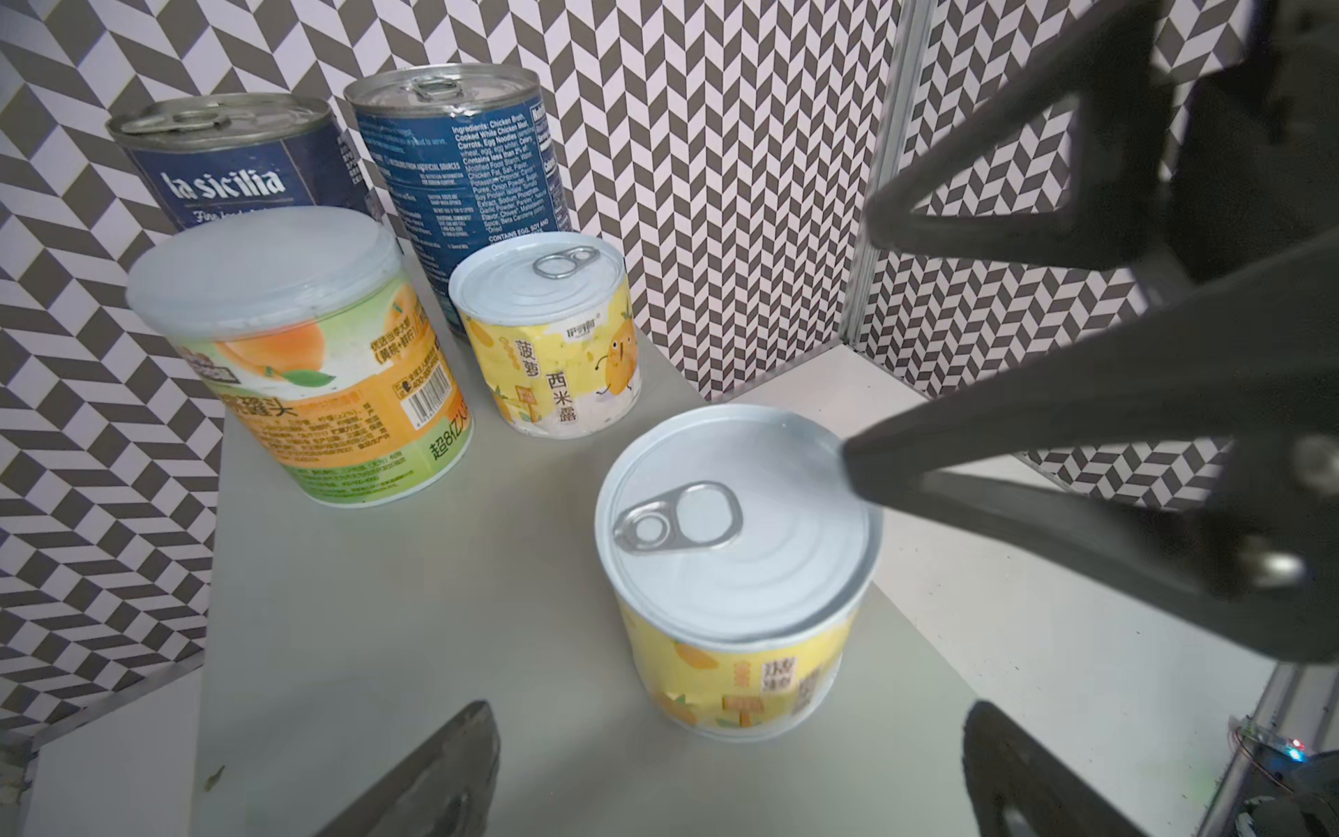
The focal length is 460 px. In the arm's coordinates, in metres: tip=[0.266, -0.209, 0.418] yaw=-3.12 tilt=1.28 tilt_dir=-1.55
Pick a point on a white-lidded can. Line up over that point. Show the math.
White-lidded can: pixel (736, 530)
Spot straight below the gripper: (720, 806)
Gap right in the image ≈ 0.005 m
Gap up in the image ≈ 0.041 m
Image right, in the arm's axes = (cos(yaw), sin(yaw)) = (cos(-3.12), sin(-3.12)) = (-1.000, -0.022)
Image up, in the arm's axes = (-sin(yaw), cos(yaw)) = (0.022, -1.000)
Move = gap right × image right + gap up × image up = 0.005 × (-1.000, -0.022) + 0.041 × (0.022, -1.000) = (-0.004, -0.041) m
Target = tip + move = (0.266, -0.209) + (-0.004, -0.041) = (0.262, -0.250) m
Distance to move = √((-0.004)² + (-0.041)²) = 0.041 m
Lined up to begin with (within 0.02 m)? 0.041 ≥ 0.02, so no
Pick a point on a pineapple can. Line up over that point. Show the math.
Pineapple can: pixel (541, 298)
Spot straight below the gripper: (720, 806)
Gap right in the image ≈ -0.076 m
Gap up in the image ≈ 0.155 m
Image right, in the arm's axes = (cos(yaw), sin(yaw)) = (cos(-3.12), sin(-3.12)) = (-1.000, -0.022)
Image up, in the arm's axes = (-sin(yaw), cos(yaw)) = (0.022, -1.000)
Move = gap right × image right + gap up × image up = -0.076 × (-1.000, -0.022) + 0.155 × (0.022, -1.000) = (0.079, -0.153) m
Target = tip + move = (0.266, -0.209) + (0.079, -0.153) = (0.345, -0.362) m
Distance to move = √(0.079² + (-0.153)²) = 0.172 m
Lined up to begin with (within 0.02 m)? 0.172 ≥ 0.02, so no
